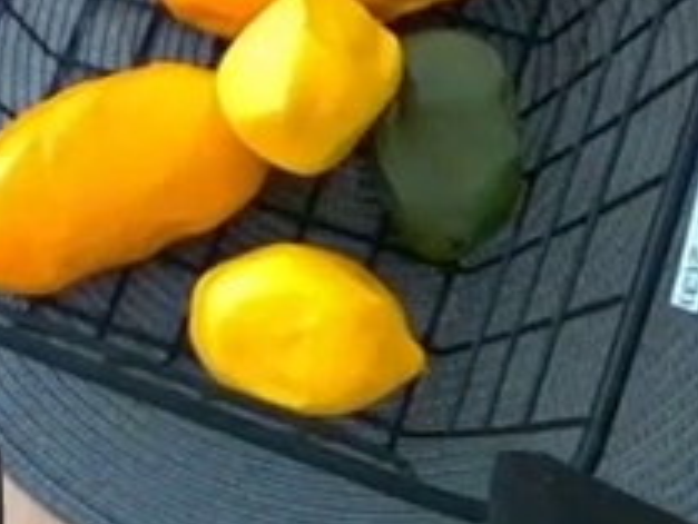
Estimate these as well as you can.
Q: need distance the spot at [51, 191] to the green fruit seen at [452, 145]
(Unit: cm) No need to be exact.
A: 12
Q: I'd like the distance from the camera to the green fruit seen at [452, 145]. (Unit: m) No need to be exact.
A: 0.32
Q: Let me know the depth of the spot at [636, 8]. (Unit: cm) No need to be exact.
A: 39
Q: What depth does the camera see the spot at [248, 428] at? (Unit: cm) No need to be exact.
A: 23
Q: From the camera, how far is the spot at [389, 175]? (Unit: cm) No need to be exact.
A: 32
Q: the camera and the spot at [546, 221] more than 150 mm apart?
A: yes
